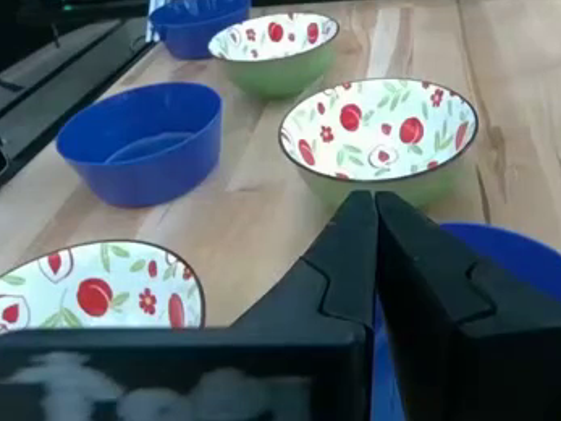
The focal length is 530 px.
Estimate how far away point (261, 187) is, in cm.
37.1
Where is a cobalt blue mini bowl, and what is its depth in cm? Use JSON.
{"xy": [139, 143], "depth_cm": 43.5}
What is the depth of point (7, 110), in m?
2.61
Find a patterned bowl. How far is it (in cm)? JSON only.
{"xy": [377, 135], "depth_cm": 38.2}
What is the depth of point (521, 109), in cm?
42.2
